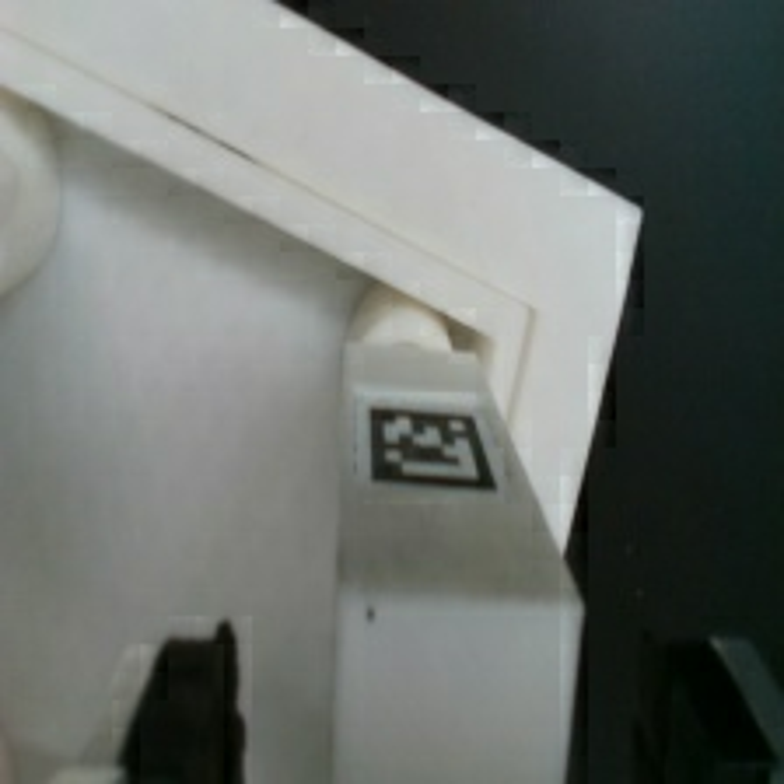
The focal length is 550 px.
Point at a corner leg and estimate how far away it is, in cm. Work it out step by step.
Position in the image: (456, 579)
Endpoints: (341, 563), (561, 563)
Span in the image = 561 - 341 = 220 px
True span ~ 2.9 cm
Depth = focal length * true span / span in the image = 550 * 2.9 / 220 = 7.2 cm
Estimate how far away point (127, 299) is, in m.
0.158
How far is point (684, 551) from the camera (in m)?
0.184
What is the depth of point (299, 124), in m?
0.127
